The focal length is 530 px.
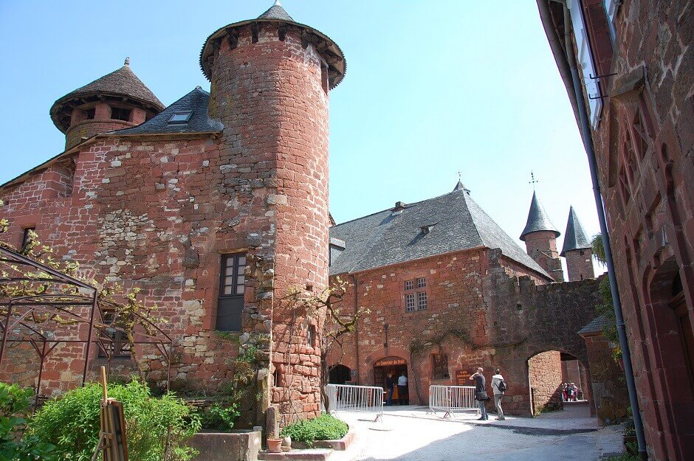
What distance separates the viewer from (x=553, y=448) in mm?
9812

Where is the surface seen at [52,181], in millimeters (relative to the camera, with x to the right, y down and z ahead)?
(-7370, -1239, 13398)

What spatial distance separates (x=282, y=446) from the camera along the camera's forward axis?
953 cm

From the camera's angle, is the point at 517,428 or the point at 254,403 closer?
the point at 254,403

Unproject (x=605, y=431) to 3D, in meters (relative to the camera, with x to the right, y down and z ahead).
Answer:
(5.61, 4.38, 11.63)

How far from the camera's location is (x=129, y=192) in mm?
12688

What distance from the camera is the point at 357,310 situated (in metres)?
22.3

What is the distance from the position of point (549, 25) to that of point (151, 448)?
8.32 m

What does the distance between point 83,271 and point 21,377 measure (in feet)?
8.44

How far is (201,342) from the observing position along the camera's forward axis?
11094 mm

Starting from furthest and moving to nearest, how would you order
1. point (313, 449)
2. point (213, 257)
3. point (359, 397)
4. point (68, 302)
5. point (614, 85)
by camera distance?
point (359, 397) → point (213, 257) → point (313, 449) → point (68, 302) → point (614, 85)

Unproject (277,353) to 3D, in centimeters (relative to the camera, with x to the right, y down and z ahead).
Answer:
(-137, 244, 1059)

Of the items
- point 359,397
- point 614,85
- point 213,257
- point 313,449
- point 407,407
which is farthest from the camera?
point 407,407

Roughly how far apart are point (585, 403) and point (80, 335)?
22.4m

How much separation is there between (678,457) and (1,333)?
1142 centimetres

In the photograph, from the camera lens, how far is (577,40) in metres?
6.97

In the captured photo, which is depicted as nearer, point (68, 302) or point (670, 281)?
point (670, 281)

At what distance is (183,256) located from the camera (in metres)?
11.8

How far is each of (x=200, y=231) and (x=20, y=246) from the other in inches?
193

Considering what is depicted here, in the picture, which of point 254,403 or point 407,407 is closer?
point 254,403

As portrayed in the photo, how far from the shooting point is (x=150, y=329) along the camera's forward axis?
36.5 ft

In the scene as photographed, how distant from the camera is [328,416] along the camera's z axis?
1124cm

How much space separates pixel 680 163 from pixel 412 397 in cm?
1750
